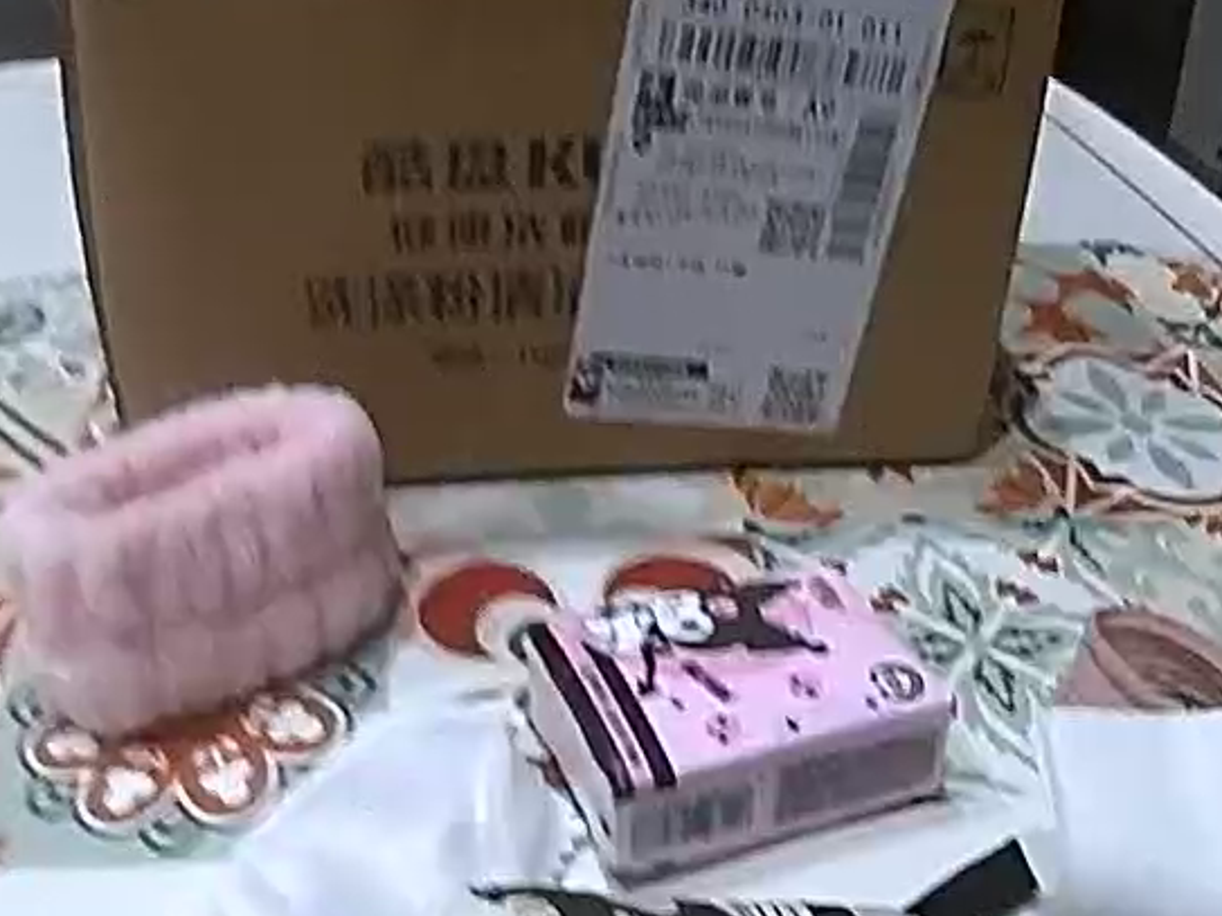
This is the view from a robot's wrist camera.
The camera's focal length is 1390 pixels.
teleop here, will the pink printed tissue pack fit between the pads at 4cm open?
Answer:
no
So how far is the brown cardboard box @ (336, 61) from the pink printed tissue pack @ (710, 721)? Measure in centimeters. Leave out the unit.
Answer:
16.3
